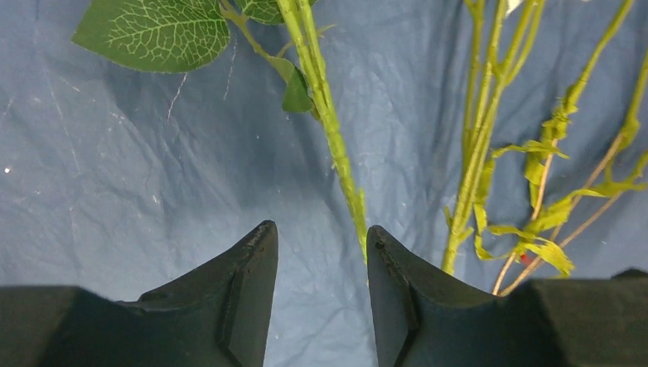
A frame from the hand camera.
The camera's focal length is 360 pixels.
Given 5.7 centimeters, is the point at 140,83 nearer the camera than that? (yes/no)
No

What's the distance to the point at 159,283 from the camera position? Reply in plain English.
The image puts the point at 159,283 at a depth of 16.5 centimeters.

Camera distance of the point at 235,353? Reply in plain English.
From the viewpoint of this photo, the point at 235,353 is 8.1 centimeters away.

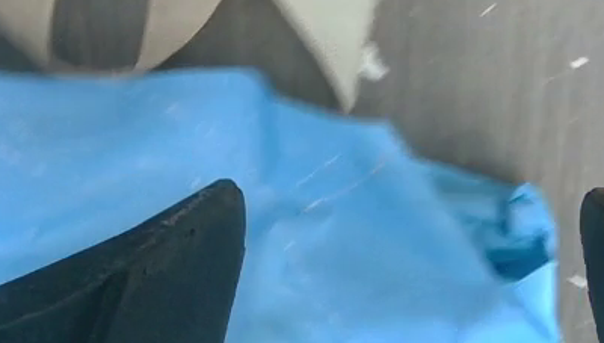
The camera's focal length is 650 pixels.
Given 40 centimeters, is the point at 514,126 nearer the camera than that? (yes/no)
Yes

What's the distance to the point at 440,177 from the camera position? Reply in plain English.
The image puts the point at 440,177 at a depth of 19.3 centimeters.

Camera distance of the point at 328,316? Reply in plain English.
From the viewpoint of this photo, the point at 328,316 is 19.1 centimeters away.

